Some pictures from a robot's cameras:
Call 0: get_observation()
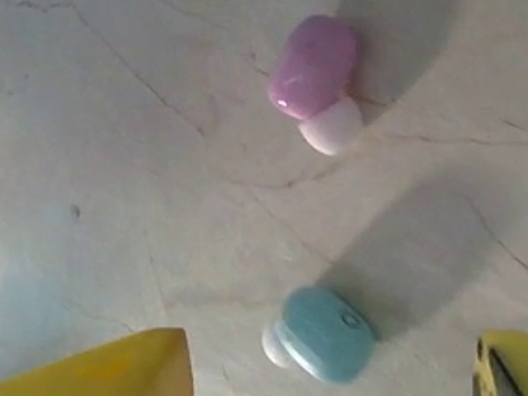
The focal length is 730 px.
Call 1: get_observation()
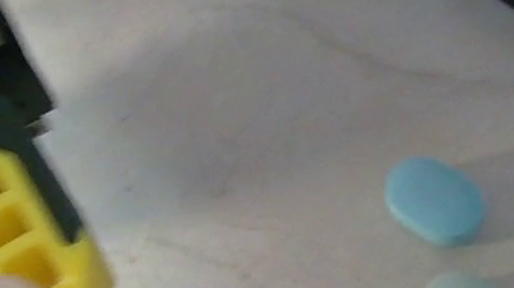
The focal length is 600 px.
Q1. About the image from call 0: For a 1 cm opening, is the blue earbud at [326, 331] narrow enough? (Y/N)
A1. N

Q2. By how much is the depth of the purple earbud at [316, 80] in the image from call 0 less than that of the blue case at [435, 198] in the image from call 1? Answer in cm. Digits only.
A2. 20

